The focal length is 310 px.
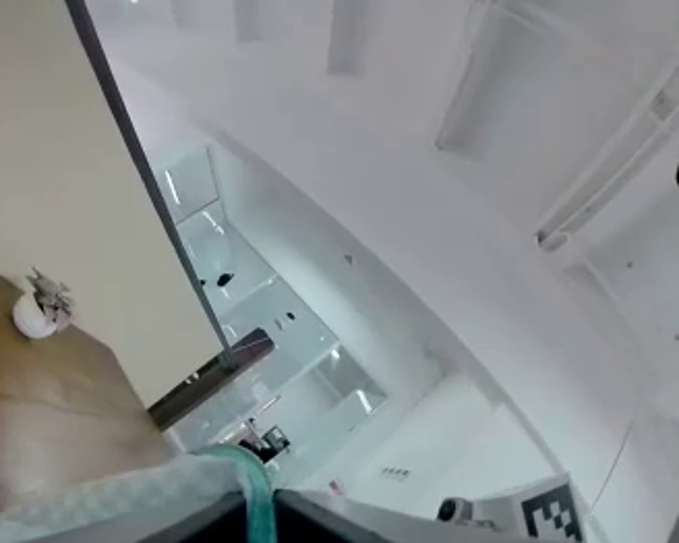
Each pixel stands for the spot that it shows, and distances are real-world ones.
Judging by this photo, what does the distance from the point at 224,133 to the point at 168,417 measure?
2.47 m

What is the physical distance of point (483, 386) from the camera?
1.97 metres

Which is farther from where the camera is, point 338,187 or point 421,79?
point 421,79

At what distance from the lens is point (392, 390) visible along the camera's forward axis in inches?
137.70

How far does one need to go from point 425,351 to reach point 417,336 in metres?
0.20

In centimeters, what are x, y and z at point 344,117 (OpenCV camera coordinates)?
(9.1, -149.7, 303.4)

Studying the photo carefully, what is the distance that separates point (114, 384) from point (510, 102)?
3157mm

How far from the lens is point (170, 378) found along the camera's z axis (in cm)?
93.5

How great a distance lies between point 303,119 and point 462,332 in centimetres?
231.0

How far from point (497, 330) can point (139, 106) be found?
4.04 meters

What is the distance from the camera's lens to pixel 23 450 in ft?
0.46

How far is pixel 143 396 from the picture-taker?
2.800 feet

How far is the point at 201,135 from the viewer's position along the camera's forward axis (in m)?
3.26

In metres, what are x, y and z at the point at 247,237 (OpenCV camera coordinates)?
(-1.239, -0.498, 4.197)

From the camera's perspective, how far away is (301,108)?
3014mm

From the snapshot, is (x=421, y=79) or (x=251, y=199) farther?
(x=251, y=199)

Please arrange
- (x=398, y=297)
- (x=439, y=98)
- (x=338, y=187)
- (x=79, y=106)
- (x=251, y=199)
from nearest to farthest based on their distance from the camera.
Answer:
(x=79, y=106)
(x=398, y=297)
(x=338, y=187)
(x=439, y=98)
(x=251, y=199)

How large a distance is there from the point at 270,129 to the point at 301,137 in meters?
0.30

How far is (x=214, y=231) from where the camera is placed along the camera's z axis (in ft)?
14.11

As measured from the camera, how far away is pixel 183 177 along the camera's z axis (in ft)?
11.50

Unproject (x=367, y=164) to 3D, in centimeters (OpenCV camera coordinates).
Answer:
(24.7, -89.2, 268.4)

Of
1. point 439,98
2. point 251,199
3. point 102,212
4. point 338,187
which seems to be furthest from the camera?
point 251,199

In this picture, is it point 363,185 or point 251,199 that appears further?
point 251,199
